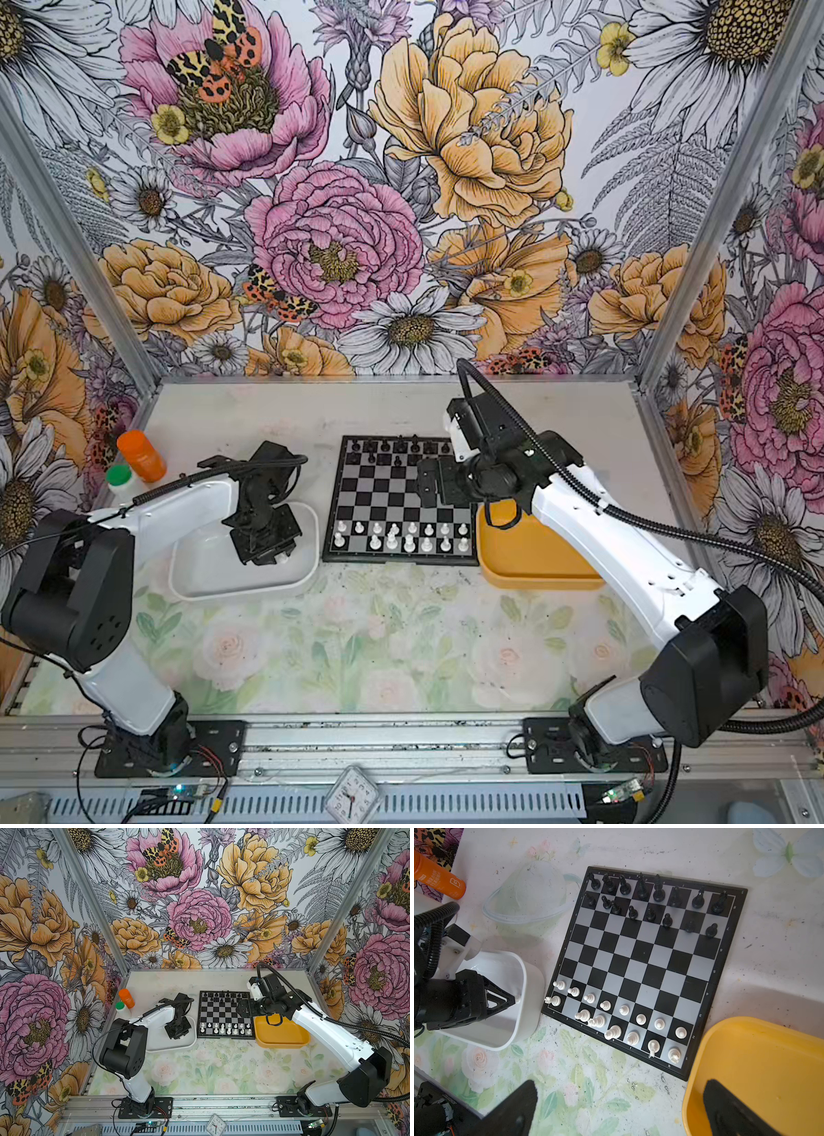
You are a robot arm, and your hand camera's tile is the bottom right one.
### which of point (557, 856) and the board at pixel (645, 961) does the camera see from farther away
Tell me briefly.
Point (557, 856).

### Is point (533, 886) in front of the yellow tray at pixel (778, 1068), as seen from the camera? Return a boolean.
False

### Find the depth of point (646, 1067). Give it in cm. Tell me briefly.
About 28 cm from the camera.

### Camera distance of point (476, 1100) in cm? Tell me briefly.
That's 37 cm.

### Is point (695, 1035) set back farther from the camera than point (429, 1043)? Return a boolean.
False

